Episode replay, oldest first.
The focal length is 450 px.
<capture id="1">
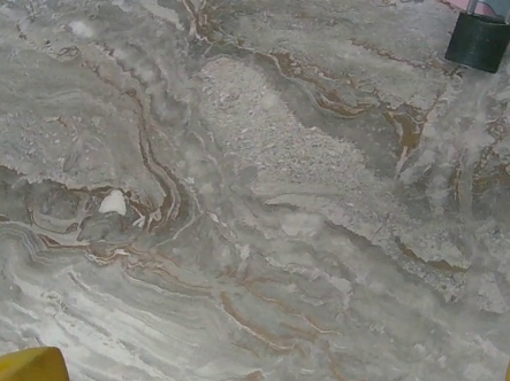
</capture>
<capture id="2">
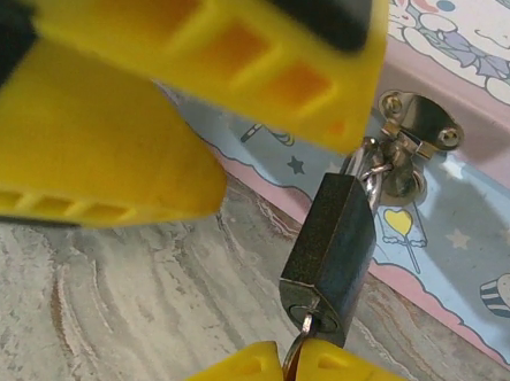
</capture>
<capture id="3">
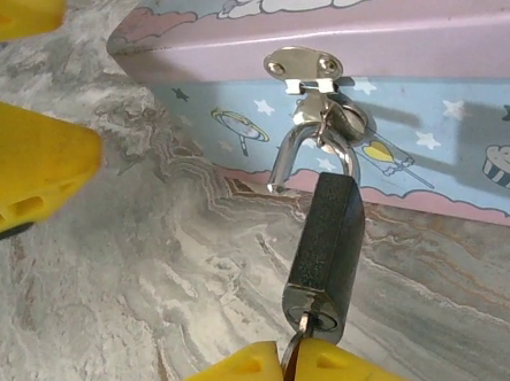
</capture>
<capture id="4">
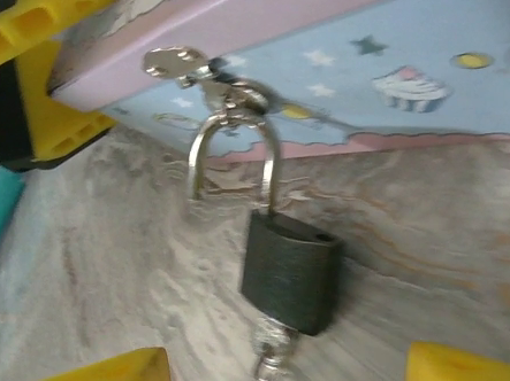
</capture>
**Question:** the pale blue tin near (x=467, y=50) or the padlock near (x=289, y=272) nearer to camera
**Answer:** pale blue tin

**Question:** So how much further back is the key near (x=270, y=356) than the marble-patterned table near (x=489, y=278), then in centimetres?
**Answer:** 3.8

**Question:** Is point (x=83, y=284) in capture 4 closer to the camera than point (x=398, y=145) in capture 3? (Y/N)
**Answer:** N

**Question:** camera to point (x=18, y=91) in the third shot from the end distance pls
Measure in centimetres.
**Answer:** 8.8

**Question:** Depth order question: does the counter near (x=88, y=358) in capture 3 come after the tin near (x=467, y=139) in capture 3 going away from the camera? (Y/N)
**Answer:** Y

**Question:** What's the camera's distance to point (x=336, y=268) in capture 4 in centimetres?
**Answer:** 13.4

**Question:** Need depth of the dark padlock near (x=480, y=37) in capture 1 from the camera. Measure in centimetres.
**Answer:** 25.0

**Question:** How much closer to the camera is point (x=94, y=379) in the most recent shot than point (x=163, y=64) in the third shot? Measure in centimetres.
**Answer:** 7.0

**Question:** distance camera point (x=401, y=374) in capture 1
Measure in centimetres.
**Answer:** 21.6

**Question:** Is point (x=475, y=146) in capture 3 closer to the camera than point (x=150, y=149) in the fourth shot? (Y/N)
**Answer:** Y

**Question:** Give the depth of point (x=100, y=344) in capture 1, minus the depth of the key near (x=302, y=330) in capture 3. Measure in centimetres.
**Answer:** 18.7

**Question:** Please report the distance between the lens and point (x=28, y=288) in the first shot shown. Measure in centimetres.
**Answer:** 30.8

